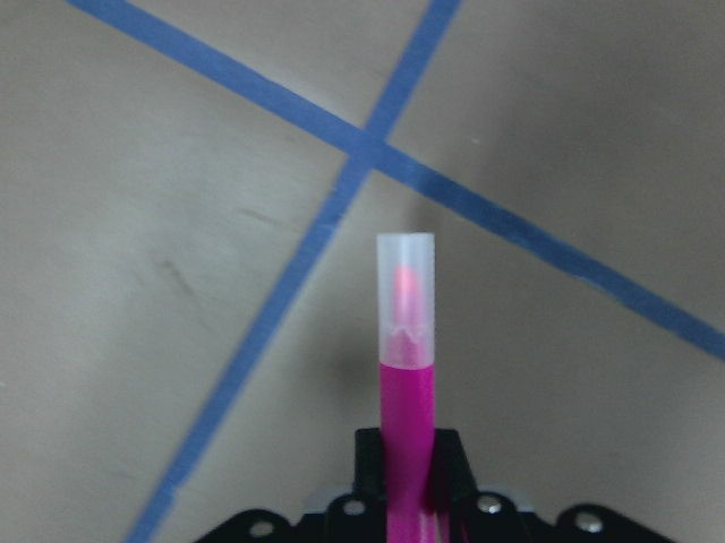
How far away from the viewer does point (291, 269) sit? Roughly is fine. Say it as you would aloud.

twenty centimetres

Determine whether point (506, 121) or point (576, 483) is closer to the camera.

point (506, 121)

What distance is point (60, 250) from the camera at? Roughly is fine. Say it as you would aloud.

nineteen centimetres

What's the z-distance of point (707, 321) from the camera? Roughly is fine. Say it as you would aloud.

twenty-one centimetres

Is point (193, 465) less than 12 centimetres out from the lens? (yes/no)

no

Tell me how far into the scene point (284, 296) sits, measured from the camera. Roughly is fine. Say it as you would aloud.

twenty centimetres

